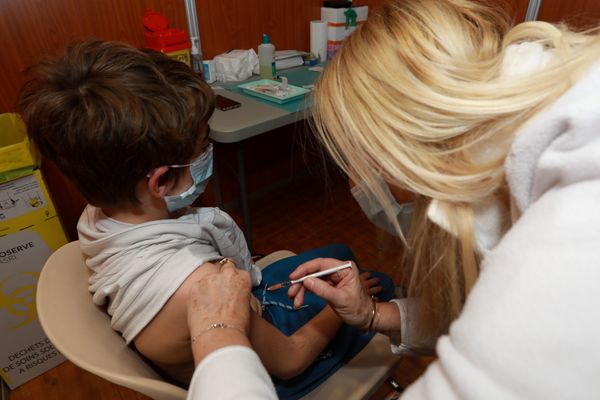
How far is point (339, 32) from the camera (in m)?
2.104
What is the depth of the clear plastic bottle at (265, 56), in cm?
186.4
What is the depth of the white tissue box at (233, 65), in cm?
185.6
